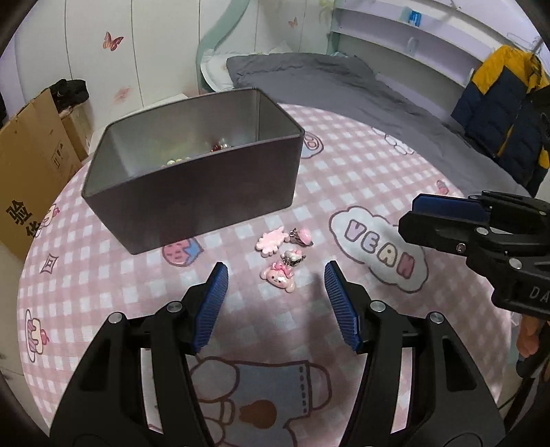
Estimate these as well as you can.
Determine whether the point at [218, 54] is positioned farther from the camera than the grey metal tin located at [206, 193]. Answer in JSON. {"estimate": true}
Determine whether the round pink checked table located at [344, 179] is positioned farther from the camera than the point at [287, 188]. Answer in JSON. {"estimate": true}
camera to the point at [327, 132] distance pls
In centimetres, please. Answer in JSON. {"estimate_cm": 25.5}
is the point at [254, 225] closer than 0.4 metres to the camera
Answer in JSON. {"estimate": true}
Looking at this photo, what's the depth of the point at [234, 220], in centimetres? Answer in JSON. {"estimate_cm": 15.5}
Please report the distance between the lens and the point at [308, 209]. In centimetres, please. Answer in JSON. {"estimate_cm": 17.3}
